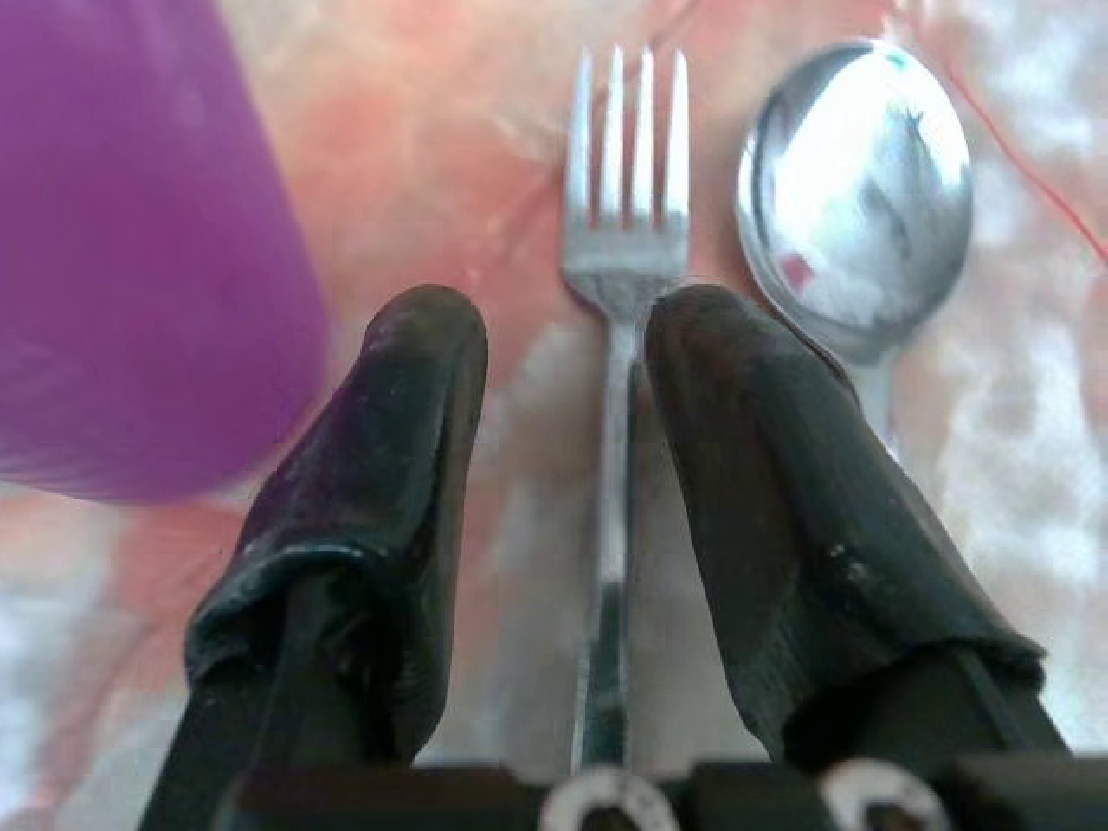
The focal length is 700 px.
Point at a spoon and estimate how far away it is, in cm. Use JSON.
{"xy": [856, 189], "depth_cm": 12.3}
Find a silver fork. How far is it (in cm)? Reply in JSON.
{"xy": [625, 251], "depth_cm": 12.6}
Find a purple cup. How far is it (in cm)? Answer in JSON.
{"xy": [163, 321], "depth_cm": 7.5}
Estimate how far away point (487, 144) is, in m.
0.139
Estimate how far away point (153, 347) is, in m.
0.076
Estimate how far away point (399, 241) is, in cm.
13.2
